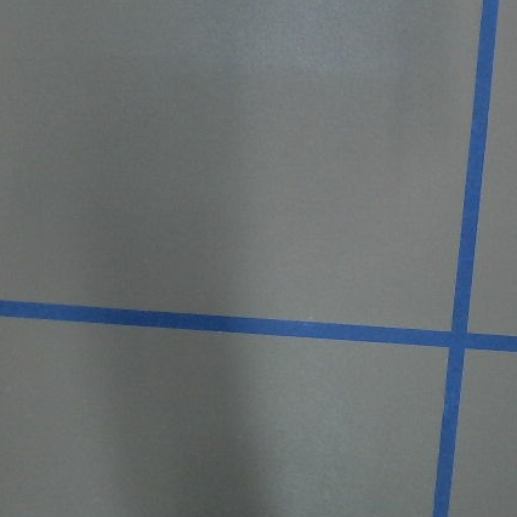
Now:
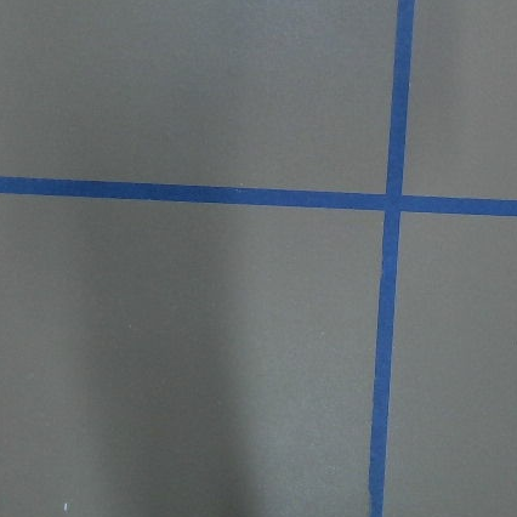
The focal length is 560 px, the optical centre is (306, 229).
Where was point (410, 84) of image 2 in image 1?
[479, 226]
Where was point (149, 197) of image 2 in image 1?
[221, 329]
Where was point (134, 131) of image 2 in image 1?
[208, 265]
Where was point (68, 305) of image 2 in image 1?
[137, 432]
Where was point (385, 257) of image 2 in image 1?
[448, 393]
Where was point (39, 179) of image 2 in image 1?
[113, 308]
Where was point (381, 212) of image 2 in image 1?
[445, 349]
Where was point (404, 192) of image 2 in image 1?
[470, 330]
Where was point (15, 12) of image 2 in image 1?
[96, 147]
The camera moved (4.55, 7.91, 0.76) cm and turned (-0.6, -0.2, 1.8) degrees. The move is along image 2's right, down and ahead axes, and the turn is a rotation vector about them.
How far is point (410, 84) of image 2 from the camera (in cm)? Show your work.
In image 1: (479, 226)
Lens distortion: small
Corrected for the turn = (479, 226) rotated by (0.6, 0.2, -1.8) degrees = (481, 215)
Parallax in y = 215 − 84 = 131 px
Pixels from centre = 215 − 229 = -14 px
Depth = (focal length × move down − pixels from centre × move ahead) ÷ parallax = (560 × 7.91 − (-14) × 0.76) ÷ 131 = (4429.6 − (-10.64)) ÷ 131 = 4440.24 ÷ 131 = 33.9 cm
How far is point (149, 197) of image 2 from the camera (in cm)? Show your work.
In image 1: (221, 329)
Lens distortion: small
Corrected for the turn = (221, 329) rotated by (0.6, 0.2, -1.8) degrees = (226, 325)
Parallax in y = 325 − 197 = 128 px
Pixels from centre = 325 − 229 = 96 px
Depth = (focal length × move down − pixels from centre × move ahead) ÷ parallax = (560 × 7.91 − 96 × 0.76) ÷ 128 = (4429.6 − 72.96) ÷ 128 = 4356.64 ÷ 128 = 34.0 cm
